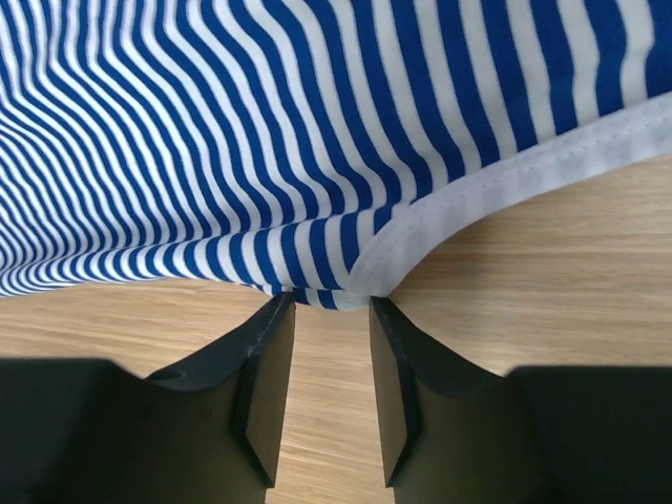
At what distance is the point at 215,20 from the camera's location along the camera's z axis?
0.399ft

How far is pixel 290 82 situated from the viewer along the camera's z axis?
12.4 centimetres

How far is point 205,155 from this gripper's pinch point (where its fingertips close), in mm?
70

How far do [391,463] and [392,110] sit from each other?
0.089m

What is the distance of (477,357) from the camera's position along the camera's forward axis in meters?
0.147

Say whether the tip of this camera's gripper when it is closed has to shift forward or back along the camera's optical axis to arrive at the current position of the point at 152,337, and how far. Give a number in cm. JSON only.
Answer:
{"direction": "forward", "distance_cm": 7.5}

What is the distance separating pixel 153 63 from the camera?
0.138m

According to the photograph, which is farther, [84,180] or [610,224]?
[84,180]

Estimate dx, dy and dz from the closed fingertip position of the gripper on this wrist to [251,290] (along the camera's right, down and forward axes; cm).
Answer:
(-3.4, -0.1, 2.6)

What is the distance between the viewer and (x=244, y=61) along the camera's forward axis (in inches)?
4.97

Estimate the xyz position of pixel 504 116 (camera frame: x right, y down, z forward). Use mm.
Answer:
(43, -35, 106)

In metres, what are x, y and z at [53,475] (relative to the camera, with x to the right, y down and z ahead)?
(-0.020, 0.016, 0.029)

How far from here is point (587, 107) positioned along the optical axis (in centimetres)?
9.8

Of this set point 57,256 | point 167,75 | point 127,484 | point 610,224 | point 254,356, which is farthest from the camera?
point 57,256

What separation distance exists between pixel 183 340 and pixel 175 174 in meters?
0.095

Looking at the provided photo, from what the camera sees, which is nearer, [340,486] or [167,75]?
[167,75]

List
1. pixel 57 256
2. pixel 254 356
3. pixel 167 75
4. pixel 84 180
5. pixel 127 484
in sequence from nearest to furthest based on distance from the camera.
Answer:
pixel 127 484 < pixel 254 356 < pixel 167 75 < pixel 84 180 < pixel 57 256

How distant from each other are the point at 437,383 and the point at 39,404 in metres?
0.055

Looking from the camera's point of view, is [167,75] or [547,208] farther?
[167,75]

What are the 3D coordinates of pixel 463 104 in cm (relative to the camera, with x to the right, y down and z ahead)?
(3.3, -3.9, 10.8)

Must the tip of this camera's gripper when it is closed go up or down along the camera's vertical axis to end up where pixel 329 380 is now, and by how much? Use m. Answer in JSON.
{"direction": "down", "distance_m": 0.040}

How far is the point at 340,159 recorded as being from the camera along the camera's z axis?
13.1 centimetres

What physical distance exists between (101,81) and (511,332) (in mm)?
172

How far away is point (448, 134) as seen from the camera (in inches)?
4.47

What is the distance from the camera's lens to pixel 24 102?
17.0 centimetres

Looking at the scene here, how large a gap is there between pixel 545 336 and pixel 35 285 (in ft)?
0.848

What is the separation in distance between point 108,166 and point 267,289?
0.089 metres
